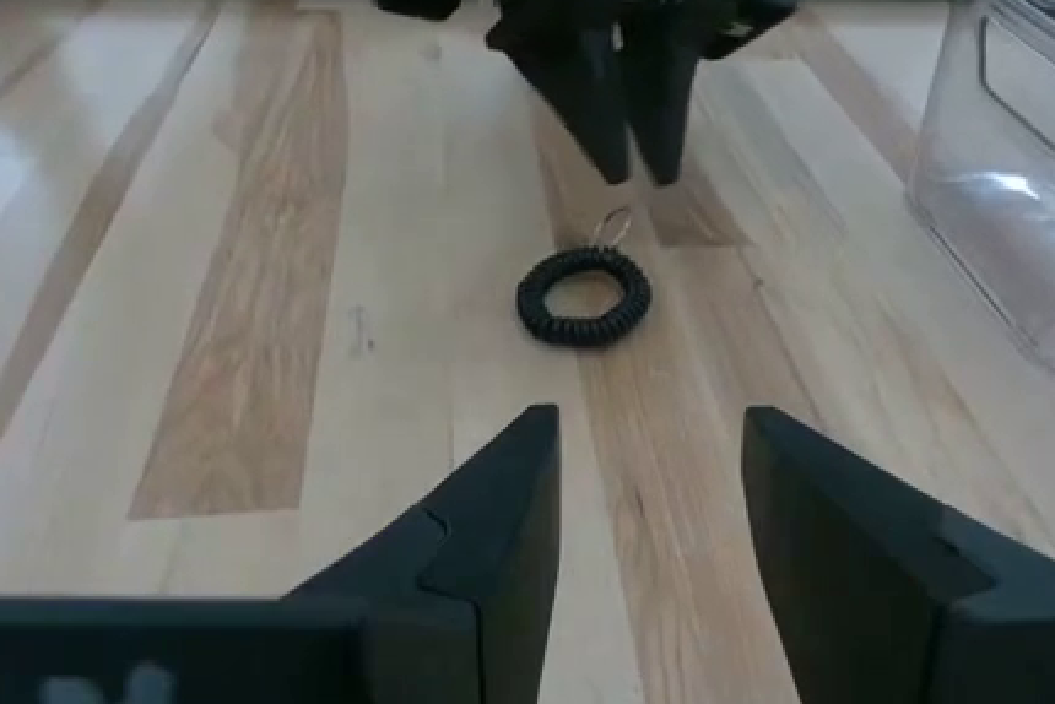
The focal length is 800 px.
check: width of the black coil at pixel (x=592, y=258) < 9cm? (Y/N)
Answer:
Y
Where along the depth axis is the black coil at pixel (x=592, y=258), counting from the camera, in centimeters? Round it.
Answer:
Its depth is about 31cm.
